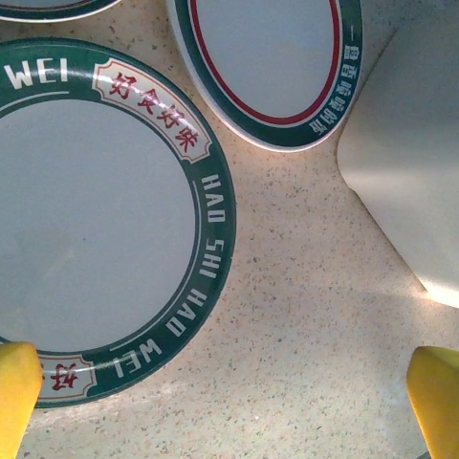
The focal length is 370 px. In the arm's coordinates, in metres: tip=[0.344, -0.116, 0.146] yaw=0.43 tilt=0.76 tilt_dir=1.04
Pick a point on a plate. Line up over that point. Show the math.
Plate: pixel (74, 209)
Going straight down, the gripper lands at: (72, 280)
Error right in the image ≈ 0.002 m
Error up in the image ≈ 0.038 m
Image right, in the arm's axes = (cos(yaw), sin(yaw)) = (cos(0.43), sin(0.43)) = (0.909, 0.417)
Image up, in the arm's axes = (-sin(yaw), cos(yaw)) = (-0.417, 0.909)
Move = error right × image right + error up × image up = 0.002 × (0.909, 0.417) + 0.038 × (-0.417, 0.909) = (-0.014, 0.035) m
Target = tip + move = (0.344, -0.116) + (-0.014, 0.035) = (0.330, -0.081) m
Length of the move = √((-0.014)² + 0.035²) = 0.038 m
Lined up before moving (within 0.02 m)? 0.038 ≥ 0.02, so no
